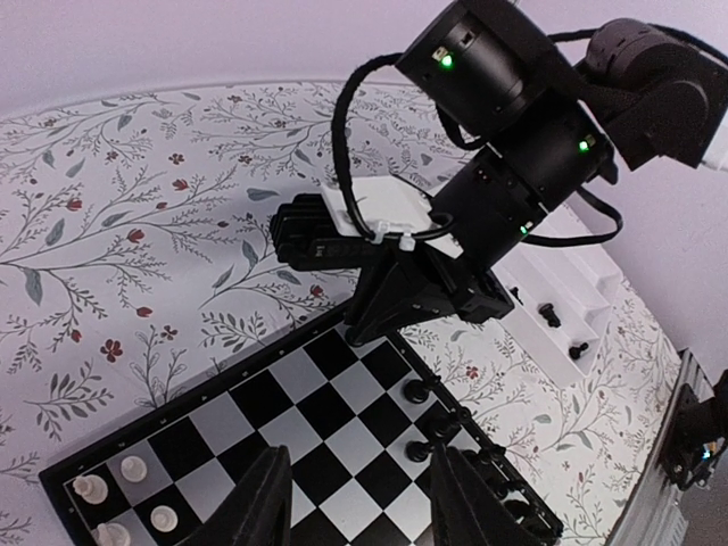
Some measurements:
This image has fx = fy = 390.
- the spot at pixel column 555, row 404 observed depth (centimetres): 35.3
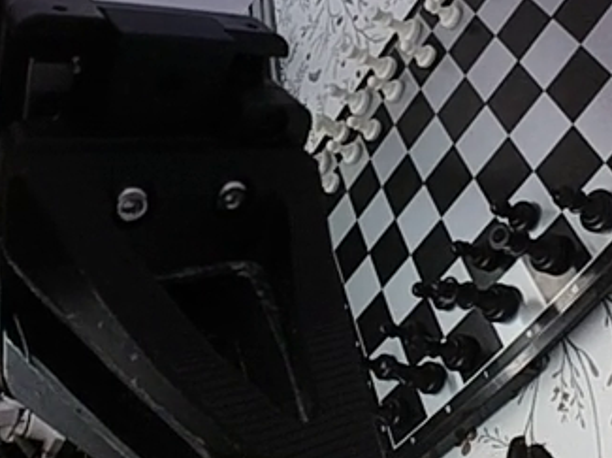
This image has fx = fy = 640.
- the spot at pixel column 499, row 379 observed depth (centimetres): 29.5
